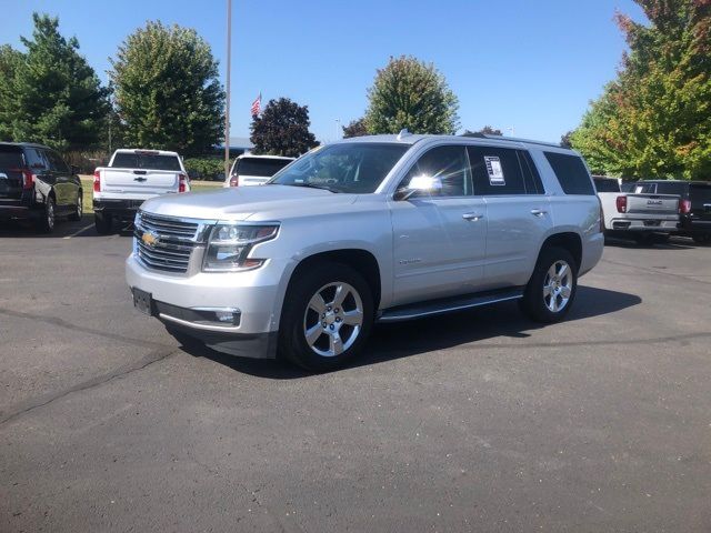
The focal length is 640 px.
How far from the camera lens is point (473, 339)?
20.6 ft

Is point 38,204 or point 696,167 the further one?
point 696,167

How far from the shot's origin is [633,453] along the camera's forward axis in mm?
3914

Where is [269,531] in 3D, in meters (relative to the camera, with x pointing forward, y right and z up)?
(2.95, -0.40, -1.22)

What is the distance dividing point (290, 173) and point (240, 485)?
11.8ft

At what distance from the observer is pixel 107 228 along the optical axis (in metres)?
13.6

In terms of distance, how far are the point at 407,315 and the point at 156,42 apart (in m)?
26.9

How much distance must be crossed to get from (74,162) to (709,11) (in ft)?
128

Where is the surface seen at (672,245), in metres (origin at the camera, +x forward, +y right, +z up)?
(17.52, 8.66, 0.56)

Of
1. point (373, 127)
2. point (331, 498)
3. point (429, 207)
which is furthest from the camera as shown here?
point (373, 127)

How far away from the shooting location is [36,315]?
6480 millimetres

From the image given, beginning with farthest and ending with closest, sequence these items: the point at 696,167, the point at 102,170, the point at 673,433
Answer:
the point at 696,167 > the point at 102,170 > the point at 673,433

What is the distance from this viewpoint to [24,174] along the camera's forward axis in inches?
475

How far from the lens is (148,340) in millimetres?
5730

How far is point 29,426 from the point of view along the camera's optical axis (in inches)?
154

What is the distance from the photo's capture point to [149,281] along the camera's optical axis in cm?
488

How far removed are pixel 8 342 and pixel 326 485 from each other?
11.9 ft

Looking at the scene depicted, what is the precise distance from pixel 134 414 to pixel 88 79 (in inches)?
1407

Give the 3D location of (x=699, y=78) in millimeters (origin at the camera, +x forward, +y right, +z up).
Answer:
(21594, 11576, 6340)

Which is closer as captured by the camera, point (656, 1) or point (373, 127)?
point (656, 1)

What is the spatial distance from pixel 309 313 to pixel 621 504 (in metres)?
2.53

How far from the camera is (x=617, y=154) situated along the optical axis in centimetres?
2561
